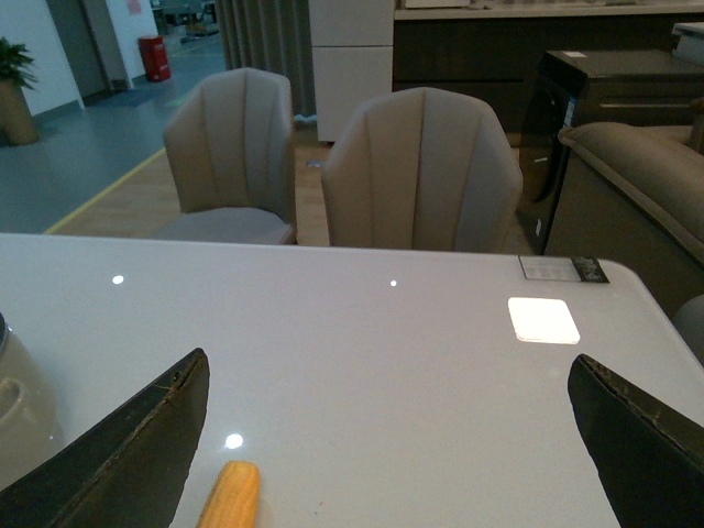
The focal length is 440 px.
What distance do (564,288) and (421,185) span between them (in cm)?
44.5

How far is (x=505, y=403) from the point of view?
20.76 inches

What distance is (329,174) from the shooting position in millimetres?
992

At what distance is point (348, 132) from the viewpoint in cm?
100.1

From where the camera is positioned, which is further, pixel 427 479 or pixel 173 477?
pixel 427 479

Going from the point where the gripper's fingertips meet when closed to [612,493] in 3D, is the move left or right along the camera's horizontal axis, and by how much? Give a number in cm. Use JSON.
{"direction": "right", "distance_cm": 4.4}

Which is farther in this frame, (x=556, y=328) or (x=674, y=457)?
(x=556, y=328)

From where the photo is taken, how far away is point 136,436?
7.2cm

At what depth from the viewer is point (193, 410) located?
3.53 inches

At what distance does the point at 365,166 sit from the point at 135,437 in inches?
39.15

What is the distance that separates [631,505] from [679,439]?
0.019m

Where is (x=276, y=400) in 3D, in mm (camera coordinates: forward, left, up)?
(532, 92, -160)

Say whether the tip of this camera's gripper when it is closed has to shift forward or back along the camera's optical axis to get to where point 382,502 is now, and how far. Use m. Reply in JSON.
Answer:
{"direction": "forward", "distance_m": 0.323}

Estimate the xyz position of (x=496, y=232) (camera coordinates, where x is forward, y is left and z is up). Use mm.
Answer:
(1002, -330, 84)

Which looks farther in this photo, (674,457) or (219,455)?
(219,455)

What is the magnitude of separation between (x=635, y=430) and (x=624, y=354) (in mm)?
615

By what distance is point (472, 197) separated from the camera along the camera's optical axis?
102.4 centimetres

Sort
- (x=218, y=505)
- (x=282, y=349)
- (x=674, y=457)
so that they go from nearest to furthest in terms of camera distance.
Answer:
1. (x=674, y=457)
2. (x=218, y=505)
3. (x=282, y=349)

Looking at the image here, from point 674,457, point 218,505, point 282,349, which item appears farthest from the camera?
point 282,349

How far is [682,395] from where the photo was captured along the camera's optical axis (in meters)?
0.538

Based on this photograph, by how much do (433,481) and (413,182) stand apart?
2.445 feet

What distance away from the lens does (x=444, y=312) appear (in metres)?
0.676

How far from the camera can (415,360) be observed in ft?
1.943

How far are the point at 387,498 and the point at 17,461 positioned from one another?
35.0 cm

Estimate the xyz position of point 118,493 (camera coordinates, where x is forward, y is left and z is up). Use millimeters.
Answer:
(67, 36, -35)

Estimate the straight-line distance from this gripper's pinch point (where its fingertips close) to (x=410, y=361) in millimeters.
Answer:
505

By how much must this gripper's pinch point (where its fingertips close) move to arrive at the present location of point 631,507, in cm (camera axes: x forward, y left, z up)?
(-1.9, -4.4, -2.2)
